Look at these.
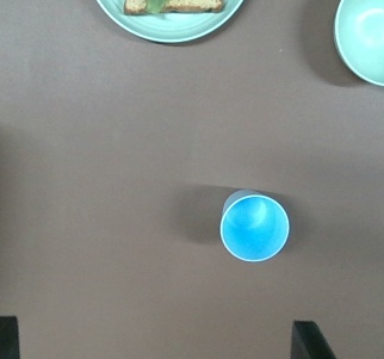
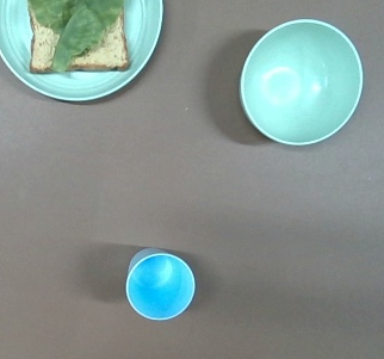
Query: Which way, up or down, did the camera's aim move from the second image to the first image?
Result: Down
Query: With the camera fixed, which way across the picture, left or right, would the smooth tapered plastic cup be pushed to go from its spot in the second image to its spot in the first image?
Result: Right
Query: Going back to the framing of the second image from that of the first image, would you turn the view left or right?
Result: Right
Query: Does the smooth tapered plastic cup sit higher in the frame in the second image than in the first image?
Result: No
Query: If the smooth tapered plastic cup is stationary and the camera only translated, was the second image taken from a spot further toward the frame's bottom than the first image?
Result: No
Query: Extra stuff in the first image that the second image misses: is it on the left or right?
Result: Left
